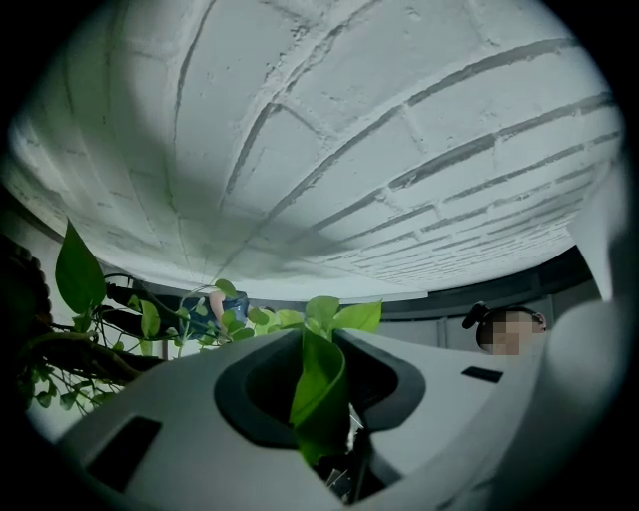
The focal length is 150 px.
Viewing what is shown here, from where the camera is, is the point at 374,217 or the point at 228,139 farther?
the point at 374,217

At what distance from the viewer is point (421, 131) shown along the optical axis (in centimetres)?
8.4

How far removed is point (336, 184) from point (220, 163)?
0.117 metres

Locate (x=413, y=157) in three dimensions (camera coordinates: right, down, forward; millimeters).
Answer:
(85, -87, 107)

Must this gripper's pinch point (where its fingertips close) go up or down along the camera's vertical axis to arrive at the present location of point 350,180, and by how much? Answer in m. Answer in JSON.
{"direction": "up", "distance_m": 0.129}

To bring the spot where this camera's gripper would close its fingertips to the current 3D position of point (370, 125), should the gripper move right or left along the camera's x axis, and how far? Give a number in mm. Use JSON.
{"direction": "right", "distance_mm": 30}

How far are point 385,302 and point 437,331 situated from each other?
3.087 ft

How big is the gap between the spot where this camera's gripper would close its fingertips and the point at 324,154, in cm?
13.9

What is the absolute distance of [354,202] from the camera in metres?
0.173

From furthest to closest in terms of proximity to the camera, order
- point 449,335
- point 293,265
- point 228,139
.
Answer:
point 449,335 → point 293,265 → point 228,139

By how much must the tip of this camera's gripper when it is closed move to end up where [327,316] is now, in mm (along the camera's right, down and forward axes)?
(23, 154, 372)

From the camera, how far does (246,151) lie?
10.7cm

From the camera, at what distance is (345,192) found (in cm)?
15.7

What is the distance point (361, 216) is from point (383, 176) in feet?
0.233

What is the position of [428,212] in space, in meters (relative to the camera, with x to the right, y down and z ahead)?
(0.155, -0.061, 0.181)

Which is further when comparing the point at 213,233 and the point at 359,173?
the point at 213,233

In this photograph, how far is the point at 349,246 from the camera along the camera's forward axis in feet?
0.971

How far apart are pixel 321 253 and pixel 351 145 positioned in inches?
9.60

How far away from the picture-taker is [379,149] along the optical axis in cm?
10.6

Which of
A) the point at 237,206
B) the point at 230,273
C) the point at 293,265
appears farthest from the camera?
the point at 230,273

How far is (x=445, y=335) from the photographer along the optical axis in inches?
54.08

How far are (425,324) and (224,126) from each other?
2.331 meters

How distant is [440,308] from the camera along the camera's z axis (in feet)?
5.419

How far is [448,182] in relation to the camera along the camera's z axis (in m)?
0.126

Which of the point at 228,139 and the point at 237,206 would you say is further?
the point at 237,206

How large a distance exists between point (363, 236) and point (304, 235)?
10.4 cm

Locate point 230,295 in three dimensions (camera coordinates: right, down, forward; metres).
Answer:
(-0.333, 0.155, 0.511)
